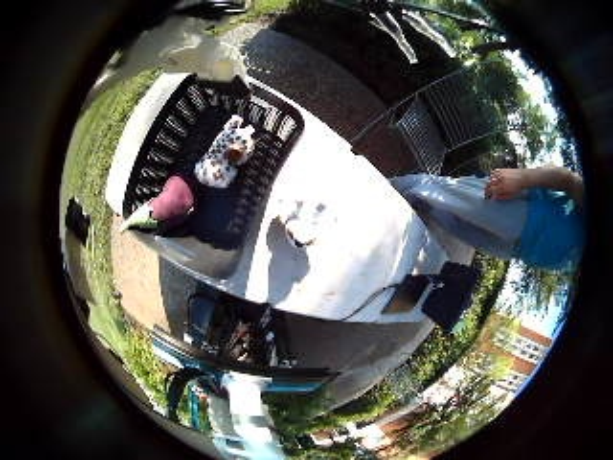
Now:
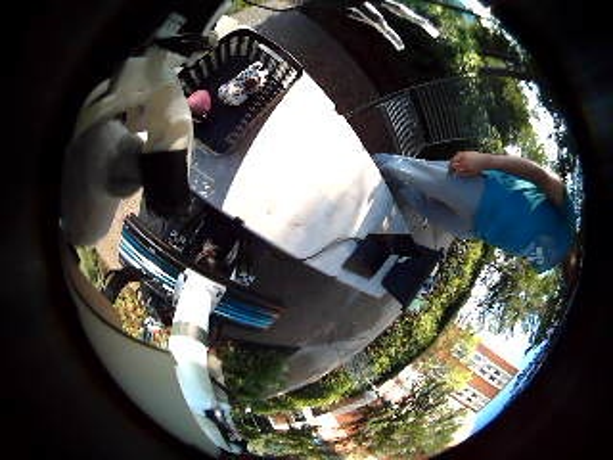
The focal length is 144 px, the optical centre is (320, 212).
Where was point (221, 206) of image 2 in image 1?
[244, 295]
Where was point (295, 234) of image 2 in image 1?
[331, 303]
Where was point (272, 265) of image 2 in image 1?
hidden
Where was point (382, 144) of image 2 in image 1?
[399, 160]
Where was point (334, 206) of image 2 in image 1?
[367, 263]
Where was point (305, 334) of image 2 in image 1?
[346, 360]
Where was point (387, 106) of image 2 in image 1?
[403, 122]
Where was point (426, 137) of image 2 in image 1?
[445, 142]
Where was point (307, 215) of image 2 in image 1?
[340, 282]
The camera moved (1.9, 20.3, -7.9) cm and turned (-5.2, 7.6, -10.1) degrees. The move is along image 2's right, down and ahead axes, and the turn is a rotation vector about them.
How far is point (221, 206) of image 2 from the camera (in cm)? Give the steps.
Match in image 1: (244, 295)
Lens distortion: too large to triangulate
Depth ≈ 45.0 cm
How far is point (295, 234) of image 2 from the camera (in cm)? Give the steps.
Match in image 1: (331, 303)
Lens distortion: too large to triangulate
Depth ≈ 60.9 cm
